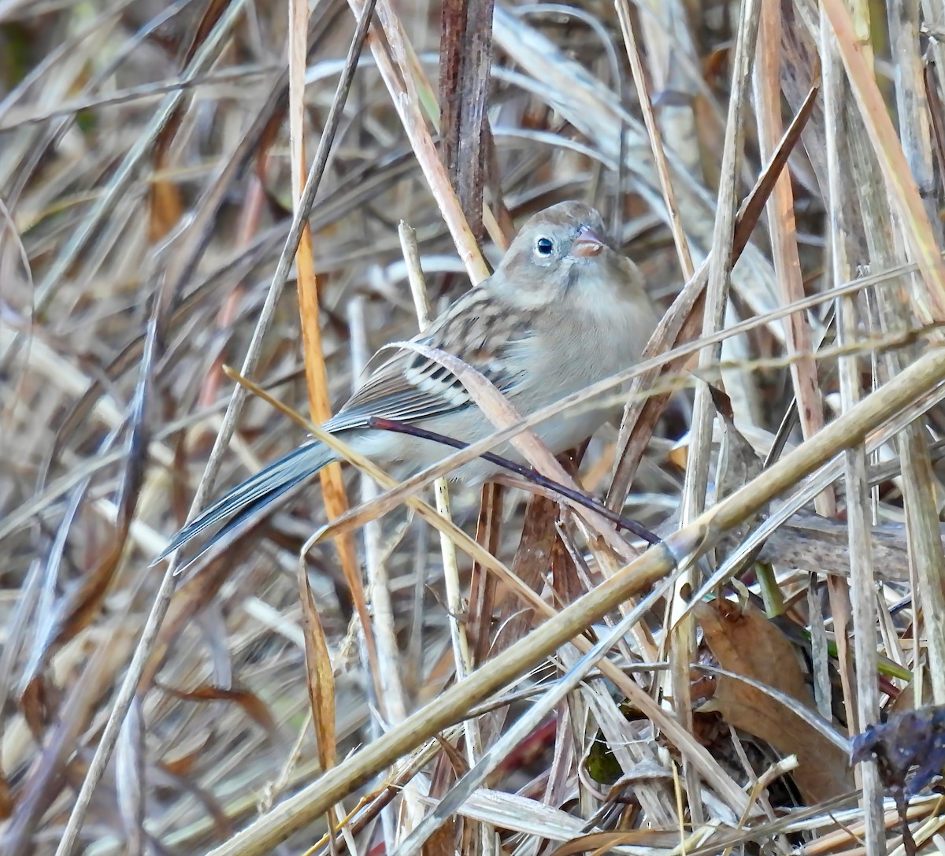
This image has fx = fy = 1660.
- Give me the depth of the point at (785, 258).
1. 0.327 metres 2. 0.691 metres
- 1
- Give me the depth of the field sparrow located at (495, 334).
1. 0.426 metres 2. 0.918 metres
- 1
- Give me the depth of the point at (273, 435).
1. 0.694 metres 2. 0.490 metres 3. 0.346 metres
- 2
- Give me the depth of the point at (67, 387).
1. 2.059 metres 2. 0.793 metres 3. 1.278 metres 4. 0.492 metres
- 4
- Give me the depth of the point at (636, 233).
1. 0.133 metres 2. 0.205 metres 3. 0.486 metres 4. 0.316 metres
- 3
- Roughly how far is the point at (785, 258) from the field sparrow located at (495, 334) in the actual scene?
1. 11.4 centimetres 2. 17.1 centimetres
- 1
